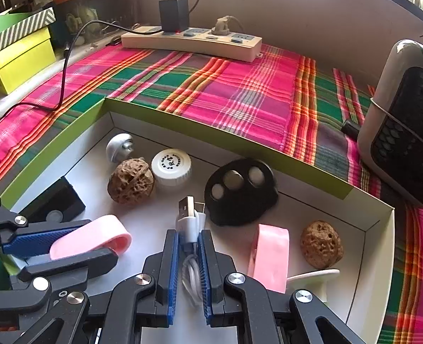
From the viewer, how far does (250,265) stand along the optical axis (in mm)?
113

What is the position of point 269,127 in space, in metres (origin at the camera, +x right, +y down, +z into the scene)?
(0.056, -0.043, 0.202)

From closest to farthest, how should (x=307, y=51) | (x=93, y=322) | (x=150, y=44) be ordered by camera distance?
1. (x=93, y=322)
2. (x=150, y=44)
3. (x=307, y=51)

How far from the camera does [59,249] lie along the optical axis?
0.090m

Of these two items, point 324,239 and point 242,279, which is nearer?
point 242,279

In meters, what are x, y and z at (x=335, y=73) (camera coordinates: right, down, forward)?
(0.226, -0.175, 0.319)

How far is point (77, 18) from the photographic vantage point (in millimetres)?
365

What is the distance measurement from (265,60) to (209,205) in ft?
0.937

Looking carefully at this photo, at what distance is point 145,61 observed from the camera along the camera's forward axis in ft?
0.995

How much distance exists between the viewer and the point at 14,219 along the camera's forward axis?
8.0 cm

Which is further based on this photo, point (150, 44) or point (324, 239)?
point (150, 44)

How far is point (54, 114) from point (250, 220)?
0.830 ft

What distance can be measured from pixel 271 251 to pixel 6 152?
0.290 metres

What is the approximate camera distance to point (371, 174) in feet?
0.553

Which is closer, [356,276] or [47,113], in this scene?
[356,276]

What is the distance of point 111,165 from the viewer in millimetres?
163

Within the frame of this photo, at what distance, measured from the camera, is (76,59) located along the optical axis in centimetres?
34.5

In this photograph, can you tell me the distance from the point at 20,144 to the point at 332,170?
330 millimetres

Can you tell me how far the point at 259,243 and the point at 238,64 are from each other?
27.1 cm

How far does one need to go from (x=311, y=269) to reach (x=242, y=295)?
72 mm

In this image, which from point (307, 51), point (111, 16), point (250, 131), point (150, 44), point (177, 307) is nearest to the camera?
point (177, 307)

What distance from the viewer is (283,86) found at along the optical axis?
257 millimetres

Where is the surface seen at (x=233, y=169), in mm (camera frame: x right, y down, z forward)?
(13, -2, 132)
